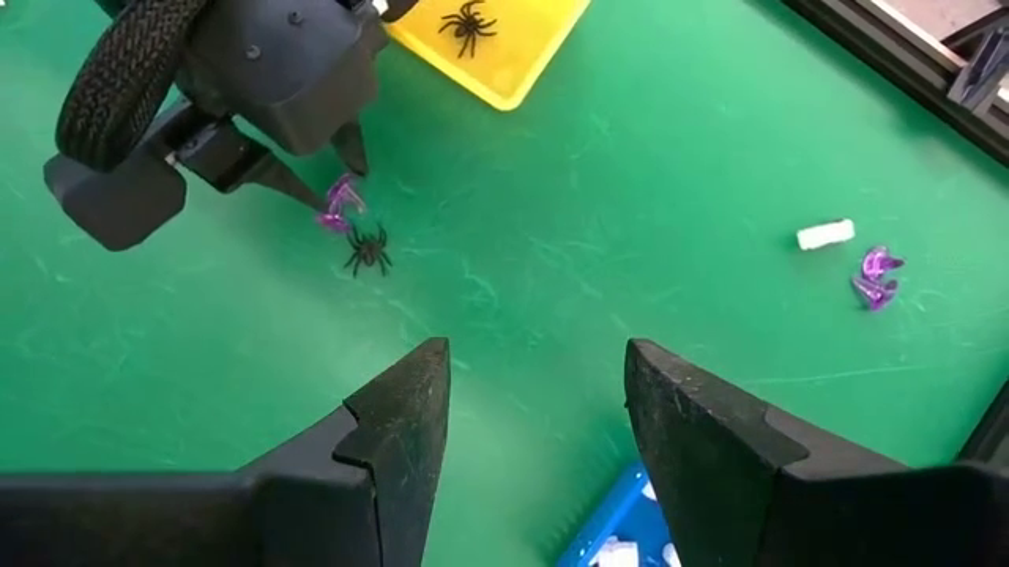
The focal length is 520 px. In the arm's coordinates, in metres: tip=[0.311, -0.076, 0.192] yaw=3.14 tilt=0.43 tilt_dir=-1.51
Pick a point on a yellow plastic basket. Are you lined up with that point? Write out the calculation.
Yellow plastic basket: pixel (480, 38)
Going straight down, the gripper lands at: (529, 335)
Error right in the picture: about -0.029 m
Error up in the picture: about 0.181 m
Picture right, in the arm's axes = (cos(yaw), sin(yaw)) = (cos(3.14), sin(3.14)) = (-1.000, 0.002)
Picture up, in the arm's axes = (-sin(yaw), cos(yaw)) = (-0.002, -1.000)
Move = error right * picture right + error up * picture up = -0.029 * (-1.000, 0.002) + 0.181 * (-0.002, -1.000) = (0.029, -0.181) m
New position = tip + move = (0.311, -0.076) + (0.029, -0.181) = (0.340, -0.257) m
Distance to move = sqrt(0.029^2 + (-0.181)^2) = 0.183 m
Lined up (within 0.02 m)? 0.183 >= 0.02, so no
